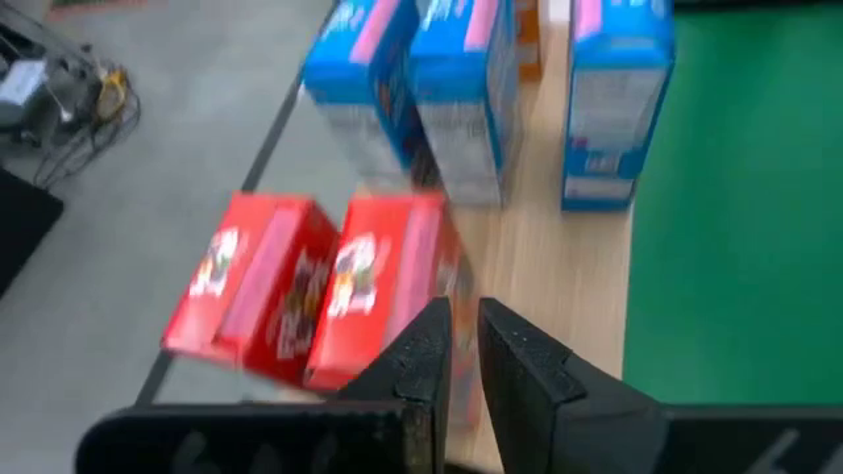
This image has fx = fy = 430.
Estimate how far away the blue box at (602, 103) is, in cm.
18.4
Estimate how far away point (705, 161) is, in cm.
43.0
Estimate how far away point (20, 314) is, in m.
1.756
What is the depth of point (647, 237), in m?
0.408
